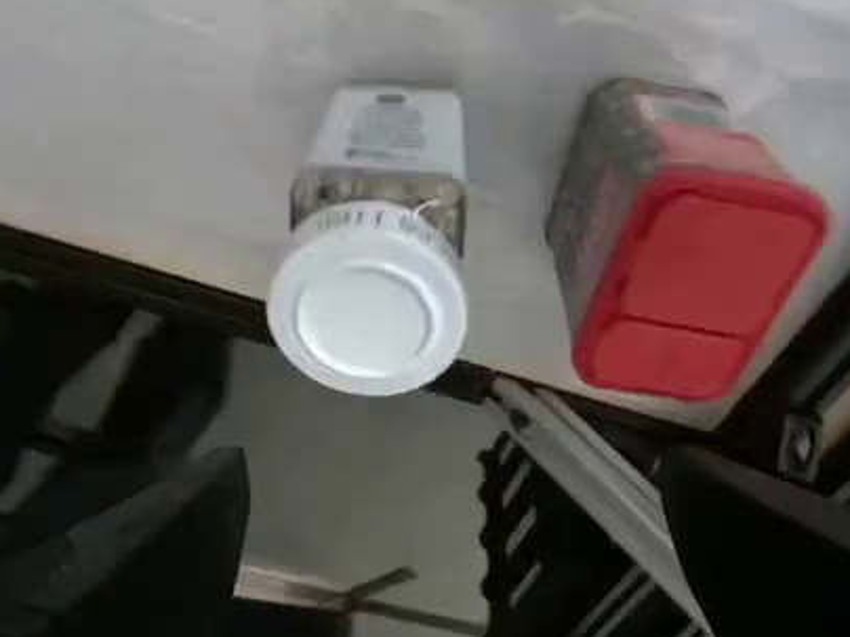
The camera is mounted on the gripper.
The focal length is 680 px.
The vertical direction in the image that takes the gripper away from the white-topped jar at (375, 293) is down.
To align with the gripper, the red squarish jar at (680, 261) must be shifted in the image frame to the left.
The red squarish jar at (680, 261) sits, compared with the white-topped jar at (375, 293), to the right in the photo.
